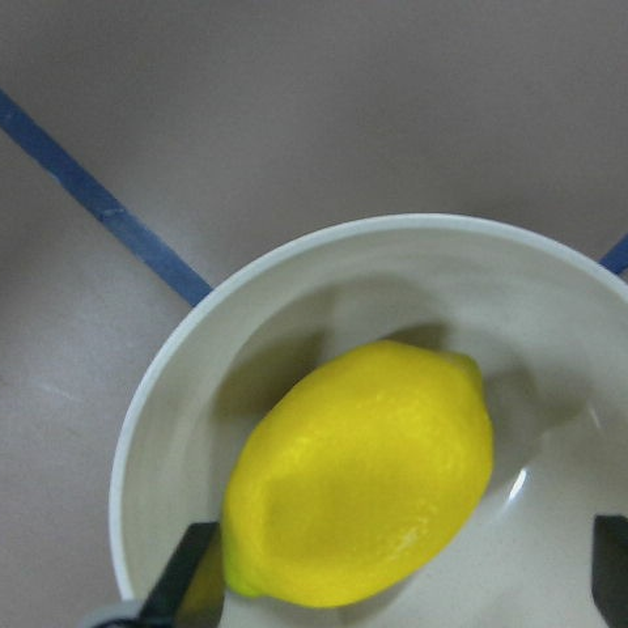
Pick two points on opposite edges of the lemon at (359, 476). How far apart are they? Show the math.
Actual size ≈ 7.1 cm
Edge pixels: (240, 456), (480, 497)
Apparent size = √((480 − 240)² + (497 − 456)²) = 243 px
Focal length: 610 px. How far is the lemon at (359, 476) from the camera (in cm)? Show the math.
Distance from the camera = focal length × actual size / apparent size = 610 × 7.1 / 243 = 17.8 cm
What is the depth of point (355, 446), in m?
0.16
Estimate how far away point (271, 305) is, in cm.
17.6
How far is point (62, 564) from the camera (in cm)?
23.3
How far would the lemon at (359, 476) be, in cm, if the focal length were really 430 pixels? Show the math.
Distance from the camera = focal length × actual size / apparent size = 430 × 7.1 / 243 = 12.6 cm
